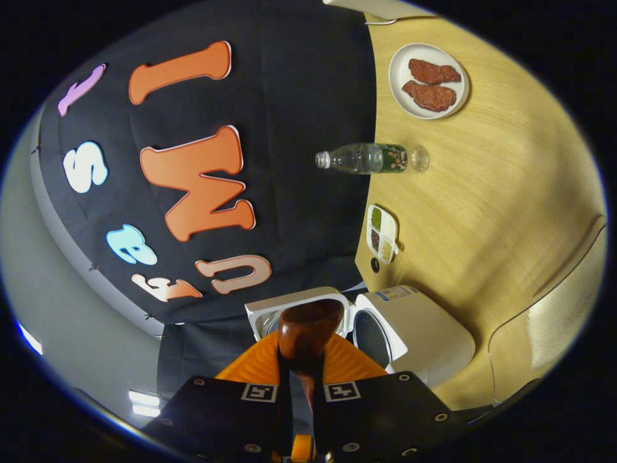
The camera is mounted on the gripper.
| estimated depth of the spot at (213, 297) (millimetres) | 823 |
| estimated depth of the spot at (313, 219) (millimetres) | 683 |
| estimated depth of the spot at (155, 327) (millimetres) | 969 |
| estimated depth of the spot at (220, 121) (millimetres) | 405 |
